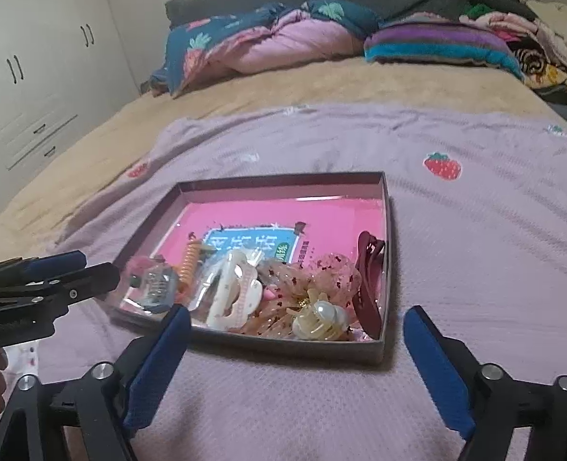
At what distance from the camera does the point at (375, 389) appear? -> 19.5 centimetres
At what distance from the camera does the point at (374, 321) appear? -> 21.3 centimetres
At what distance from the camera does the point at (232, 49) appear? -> 108.8 centimetres
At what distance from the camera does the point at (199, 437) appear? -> 18.9 centimetres
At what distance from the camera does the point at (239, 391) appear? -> 21.6 centimetres
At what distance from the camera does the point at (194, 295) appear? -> 28.8 centimetres
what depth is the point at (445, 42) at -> 81.4 centimetres
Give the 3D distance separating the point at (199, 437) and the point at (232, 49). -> 129.6 centimetres
